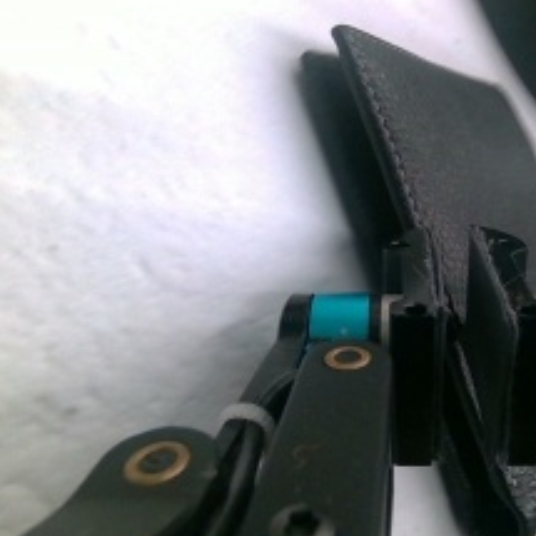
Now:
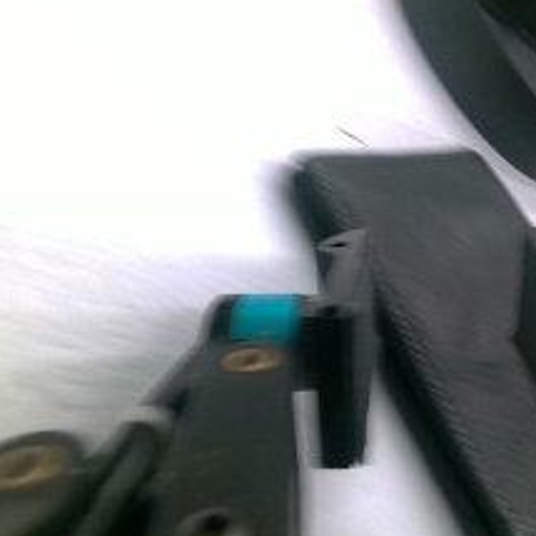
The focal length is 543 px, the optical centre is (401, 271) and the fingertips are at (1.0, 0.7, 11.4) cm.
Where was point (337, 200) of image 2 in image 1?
[376, 104]
